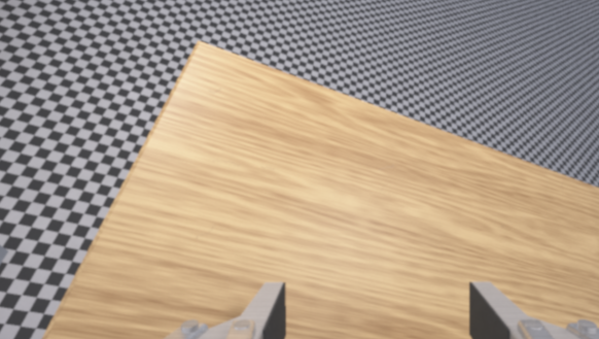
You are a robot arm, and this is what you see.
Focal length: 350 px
Ranking the surface at x=383, y=54 and the surface at x=142, y=183 by distance from the camera, which comes out farther?
(A) the surface at x=383, y=54
(B) the surface at x=142, y=183

A

Estimate the depth separation of the surface at x=419, y=76 relative to the surface at x=167, y=124.
(A) 847 mm
(B) 1308 mm

B

Compute the depth of the surface at x=259, y=236 in camera coordinates.
(A) 167 mm
(B) 81 mm

A

What distance is the surface at x=256, y=43 from the camera at?
(A) 1293 mm
(B) 346 mm
(C) 668 mm

A

So is the surface at x=226, y=241 further from the camera than 300 mm, would you say?
(A) No
(B) Yes

A

Measure how far the surface at x=256, y=43 and the surface at x=383, y=54 are from each other.
(A) 556 mm
(B) 179 mm
(C) 315 mm
(D) 101 mm

A

The surface at x=259, y=236 from the surface at x=142, y=183, distance?
(A) 16 mm
(B) 30 mm
(C) 55 mm
(D) 9 mm

C

Please determine how far apart the surface at x=226, y=241 and the surface at x=419, y=76 are.
(A) 1507 mm
(B) 5642 mm
(C) 3633 mm
(D) 2340 mm

A

